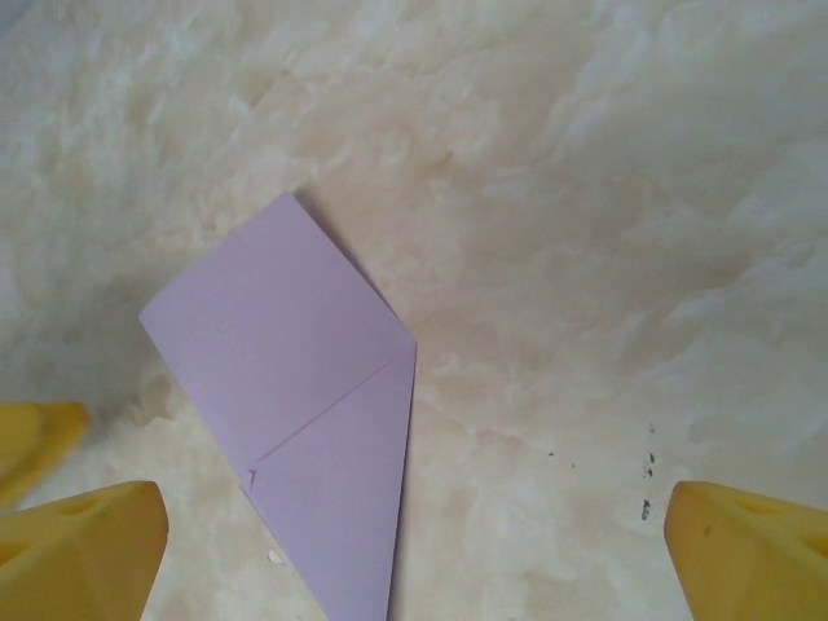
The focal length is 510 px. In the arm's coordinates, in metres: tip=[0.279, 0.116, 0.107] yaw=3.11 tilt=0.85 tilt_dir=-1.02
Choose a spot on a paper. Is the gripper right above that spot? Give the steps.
Paper: at (289, 355)
Spot straight below the gripper: (565, 473)
Error right in the image ≈ -0.123 m
Error up in the image ≈ 0.049 m
Image right, in the arm's axes = (cos(yaw), sin(yaw)) = (cos(3.11), sin(3.11)) = (-1.000, 0.032)
Image up, in the arm's axes = (-sin(yaw), cos(yaw)) = (-0.032, -1.000)
Move = error right × image right + error up × image up = -0.123 × (-1.000, 0.032) + 0.049 × (-0.032, -1.000) = (0.121, -0.053) m
Target = tip + move = (0.279, 0.116) + (0.121, -0.053) = (0.400, 0.063) m
Distance to move = √(0.121² + (-0.053)²) = 0.132 m
Lined up (within 0.02 m)? 0.132 ≥ 0.02, so no
